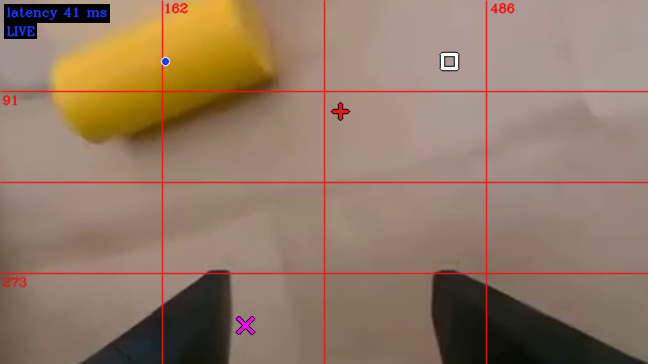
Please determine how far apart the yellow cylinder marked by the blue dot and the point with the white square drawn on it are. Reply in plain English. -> Somewhere around 0.079 m.
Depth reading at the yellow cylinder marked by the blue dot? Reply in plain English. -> Its depth is about 0.155 m.
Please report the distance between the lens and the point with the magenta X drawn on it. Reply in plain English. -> That's 0.167 m.
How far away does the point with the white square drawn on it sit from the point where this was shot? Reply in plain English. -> Roughly 0.159 m.
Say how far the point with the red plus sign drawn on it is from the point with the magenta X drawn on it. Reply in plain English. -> roughly 0.070 m
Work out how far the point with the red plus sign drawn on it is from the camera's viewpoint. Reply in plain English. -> I'd say 0.166 m.
